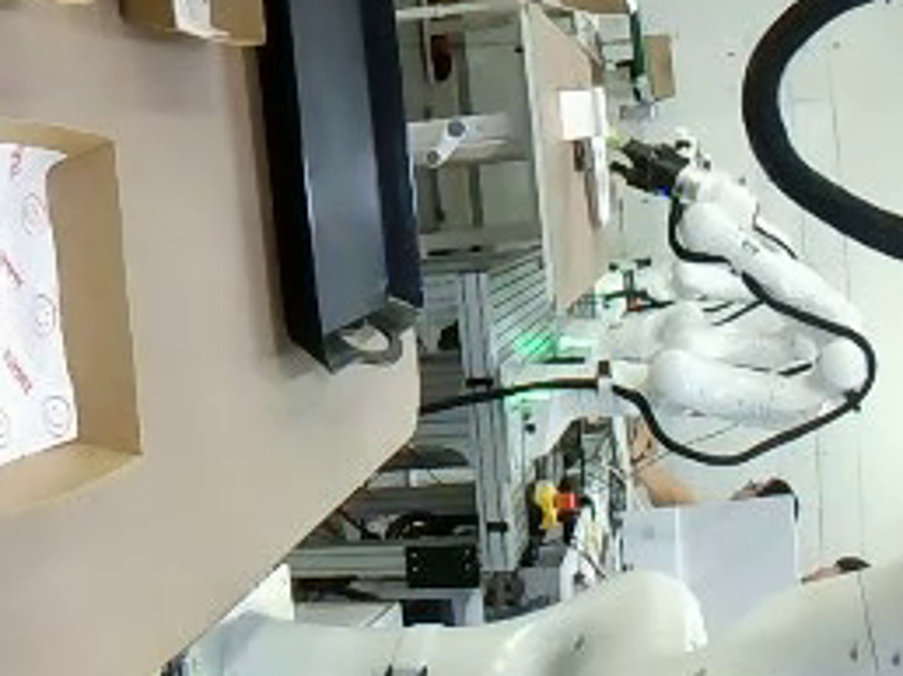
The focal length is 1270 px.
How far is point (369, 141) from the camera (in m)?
1.027
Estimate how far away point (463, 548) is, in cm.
262.1
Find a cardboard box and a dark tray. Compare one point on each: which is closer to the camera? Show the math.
Cardboard box: pixel (82, 183), depth ≈ 54.4 cm
Dark tray: pixel (348, 64), depth ≈ 98.4 cm
Depths: 54.4 < 98.4
Answer: cardboard box
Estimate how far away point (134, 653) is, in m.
0.586
